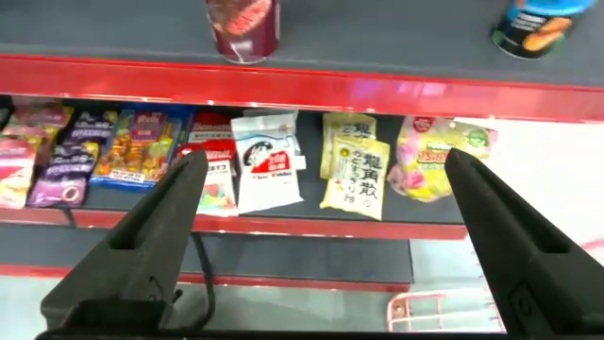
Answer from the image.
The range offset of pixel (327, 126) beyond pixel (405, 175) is 11.2 cm.
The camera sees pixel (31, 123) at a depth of 73.9 cm.
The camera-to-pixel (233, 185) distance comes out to 68.6 cm.
